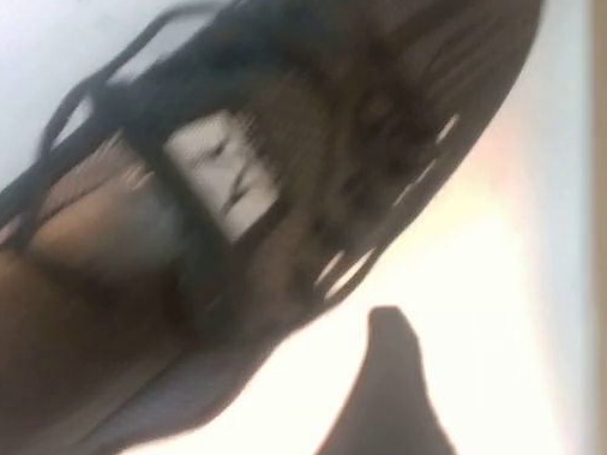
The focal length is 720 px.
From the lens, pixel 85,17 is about 23.9 centimetres away.
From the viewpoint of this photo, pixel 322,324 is 26.6 centimetres away.
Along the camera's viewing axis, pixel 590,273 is 30.3 centimetres out.
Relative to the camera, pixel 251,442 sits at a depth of 26.0 centimetres.
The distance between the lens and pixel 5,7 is 23.1 centimetres.
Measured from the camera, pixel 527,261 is 29.3 centimetres away.
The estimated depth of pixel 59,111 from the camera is 23.7 centimetres.
